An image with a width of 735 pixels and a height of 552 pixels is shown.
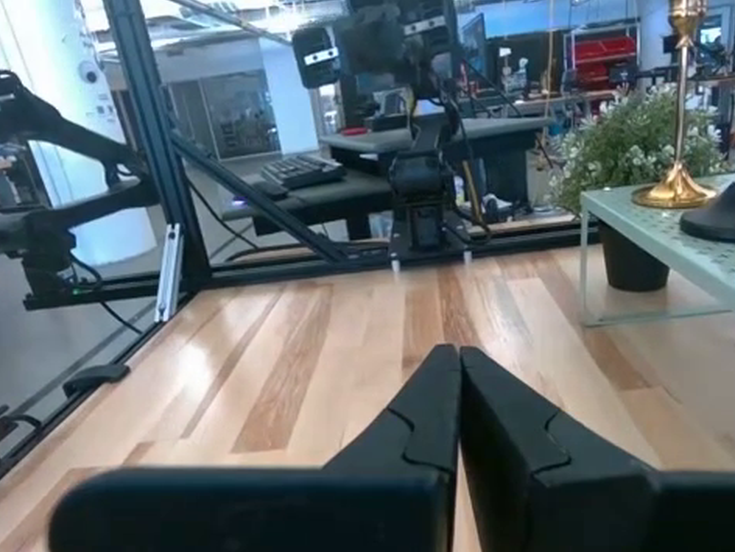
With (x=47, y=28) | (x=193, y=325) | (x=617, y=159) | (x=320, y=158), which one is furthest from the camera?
(x=47, y=28)

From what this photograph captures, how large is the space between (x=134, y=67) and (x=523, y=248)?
588 mm

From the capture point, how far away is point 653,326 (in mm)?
473

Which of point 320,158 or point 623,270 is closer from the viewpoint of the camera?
point 623,270

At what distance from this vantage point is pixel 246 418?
44.5cm

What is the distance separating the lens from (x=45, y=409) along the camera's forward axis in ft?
1.674

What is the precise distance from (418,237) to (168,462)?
472 mm

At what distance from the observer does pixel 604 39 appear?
4.050 metres

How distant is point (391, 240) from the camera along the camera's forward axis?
79.5cm

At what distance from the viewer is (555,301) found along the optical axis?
0.561 metres

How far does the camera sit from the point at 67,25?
3.453 m

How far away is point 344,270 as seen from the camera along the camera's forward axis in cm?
77.4

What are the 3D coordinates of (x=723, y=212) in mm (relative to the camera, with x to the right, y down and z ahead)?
(222, -39, 297)

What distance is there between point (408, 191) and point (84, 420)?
479mm

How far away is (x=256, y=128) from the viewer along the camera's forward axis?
12.853 feet

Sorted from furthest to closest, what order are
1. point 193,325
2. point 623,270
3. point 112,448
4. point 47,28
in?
point 47,28 → point 193,325 → point 623,270 → point 112,448

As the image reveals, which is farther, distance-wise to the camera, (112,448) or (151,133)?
(151,133)

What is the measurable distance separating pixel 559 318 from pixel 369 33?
366 mm

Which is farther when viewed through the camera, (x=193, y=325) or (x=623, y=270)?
(x=193, y=325)

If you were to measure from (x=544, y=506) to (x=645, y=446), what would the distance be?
13.24 inches

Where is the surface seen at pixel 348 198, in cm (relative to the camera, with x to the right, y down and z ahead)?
(-3.8, -16.1, 106.9)

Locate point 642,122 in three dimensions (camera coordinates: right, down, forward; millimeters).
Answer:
(268, -150, 473)
